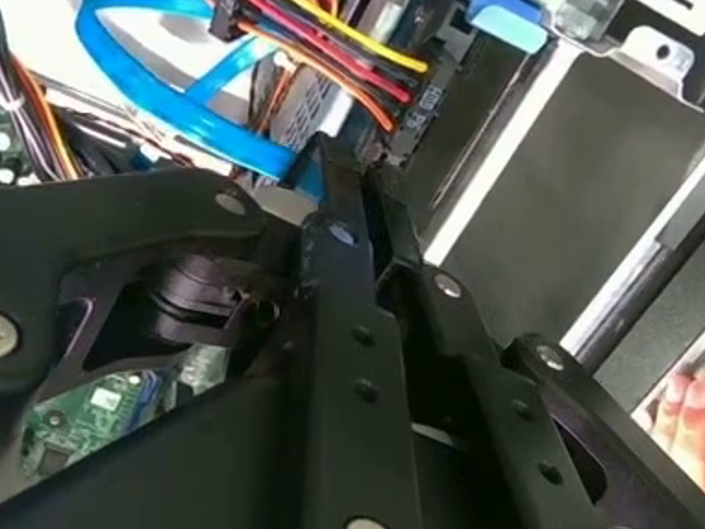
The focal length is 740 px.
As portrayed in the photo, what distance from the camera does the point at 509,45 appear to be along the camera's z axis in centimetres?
16.6

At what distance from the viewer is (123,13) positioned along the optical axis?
0.295m

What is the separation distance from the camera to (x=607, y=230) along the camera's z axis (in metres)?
0.219

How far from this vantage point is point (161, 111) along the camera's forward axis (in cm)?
15.2

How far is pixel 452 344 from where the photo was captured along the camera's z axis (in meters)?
0.111

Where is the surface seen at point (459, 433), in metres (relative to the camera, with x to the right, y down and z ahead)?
(0.014, 0.022, 0.097)

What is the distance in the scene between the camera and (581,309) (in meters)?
0.191

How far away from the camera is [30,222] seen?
0.273 ft

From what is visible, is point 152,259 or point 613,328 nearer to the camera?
point 152,259

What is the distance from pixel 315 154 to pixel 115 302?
59mm

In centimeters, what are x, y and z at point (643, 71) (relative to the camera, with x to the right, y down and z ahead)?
(6.9, -4.6, 17.8)

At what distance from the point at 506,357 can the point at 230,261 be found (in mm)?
48

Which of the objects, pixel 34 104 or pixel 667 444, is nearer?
pixel 34 104

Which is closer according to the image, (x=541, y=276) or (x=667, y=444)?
(x=541, y=276)

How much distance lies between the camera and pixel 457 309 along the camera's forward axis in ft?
0.399

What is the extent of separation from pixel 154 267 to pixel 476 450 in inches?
1.94

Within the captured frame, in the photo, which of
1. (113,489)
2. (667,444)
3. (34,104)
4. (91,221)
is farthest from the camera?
(667,444)

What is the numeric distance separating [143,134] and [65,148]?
28 millimetres

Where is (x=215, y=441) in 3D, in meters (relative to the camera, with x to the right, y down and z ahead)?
(-0.014, 0.018, 0.076)

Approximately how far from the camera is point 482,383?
9.7 cm

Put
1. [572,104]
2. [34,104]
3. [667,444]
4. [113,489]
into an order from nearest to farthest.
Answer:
1. [113,489]
2. [34,104]
3. [572,104]
4. [667,444]

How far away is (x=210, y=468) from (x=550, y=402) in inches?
2.42

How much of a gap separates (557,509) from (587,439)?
1.31 inches
